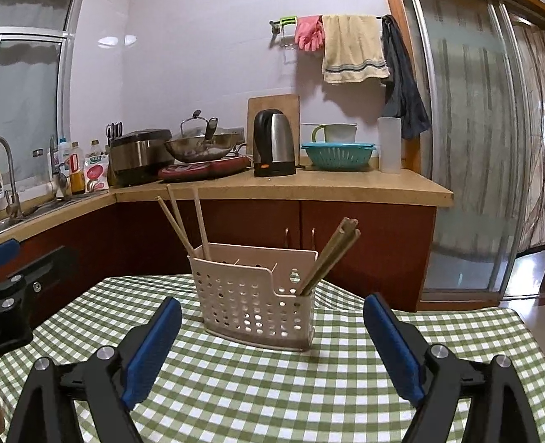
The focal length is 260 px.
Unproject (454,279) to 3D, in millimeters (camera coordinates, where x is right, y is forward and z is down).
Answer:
(1199, 1331, 371)

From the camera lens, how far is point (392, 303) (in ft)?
2.238

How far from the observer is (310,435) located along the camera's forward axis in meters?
0.211

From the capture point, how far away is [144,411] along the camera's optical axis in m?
0.233

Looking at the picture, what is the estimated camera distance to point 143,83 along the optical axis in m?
1.316

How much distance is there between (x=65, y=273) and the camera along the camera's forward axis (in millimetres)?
115

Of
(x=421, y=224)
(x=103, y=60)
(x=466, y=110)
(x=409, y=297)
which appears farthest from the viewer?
(x=103, y=60)

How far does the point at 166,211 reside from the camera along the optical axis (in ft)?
1.132

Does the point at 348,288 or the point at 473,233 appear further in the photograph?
the point at 473,233

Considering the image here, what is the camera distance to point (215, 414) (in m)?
0.243

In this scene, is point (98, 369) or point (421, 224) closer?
point (98, 369)

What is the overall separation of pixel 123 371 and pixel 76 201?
1.021 m

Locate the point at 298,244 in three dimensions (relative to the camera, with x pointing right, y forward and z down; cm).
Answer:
(7.2, 71.4, 6.3)

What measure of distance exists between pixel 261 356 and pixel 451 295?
1540mm

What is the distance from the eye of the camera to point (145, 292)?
0.528m

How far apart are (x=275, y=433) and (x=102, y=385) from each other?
0.847 feet

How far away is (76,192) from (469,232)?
222.3 centimetres
